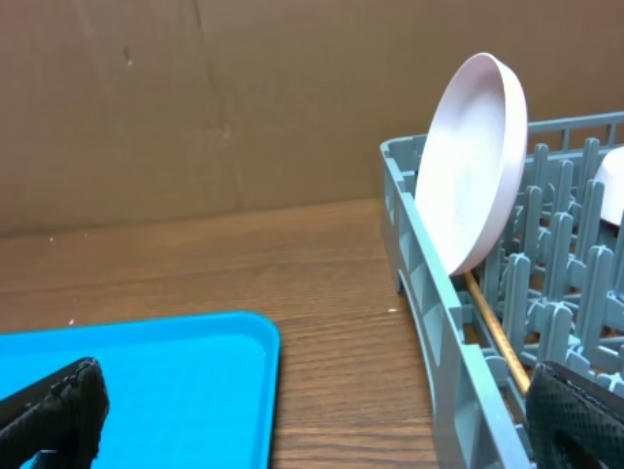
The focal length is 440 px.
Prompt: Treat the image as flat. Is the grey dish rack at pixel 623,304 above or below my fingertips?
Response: above

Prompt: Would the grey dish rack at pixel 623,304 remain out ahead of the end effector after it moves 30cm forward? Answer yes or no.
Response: no

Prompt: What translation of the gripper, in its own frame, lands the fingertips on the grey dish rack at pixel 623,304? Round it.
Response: 23cm right, then 12cm down, then 20cm forward

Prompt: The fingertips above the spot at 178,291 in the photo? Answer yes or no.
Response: no

